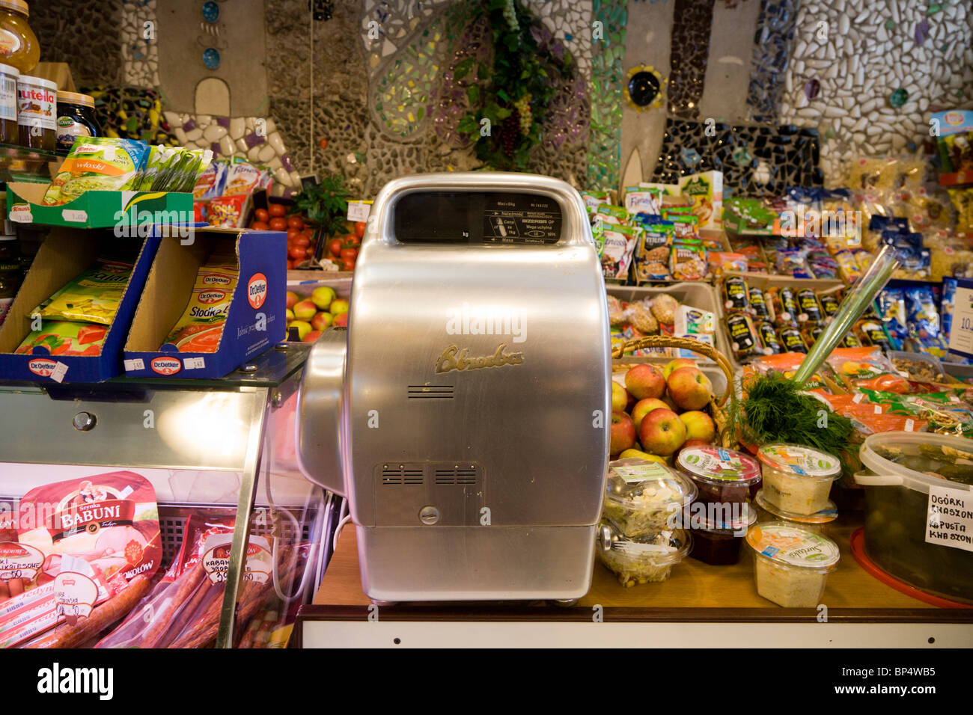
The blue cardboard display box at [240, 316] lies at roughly 93 cm from the camera.
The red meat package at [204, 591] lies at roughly 102 cm from the camera.
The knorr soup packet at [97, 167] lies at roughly 90 cm from the camera.
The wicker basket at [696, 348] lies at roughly 117 cm from the camera.
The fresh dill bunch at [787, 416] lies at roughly 111 cm from the camera.
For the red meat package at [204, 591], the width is 19 cm.
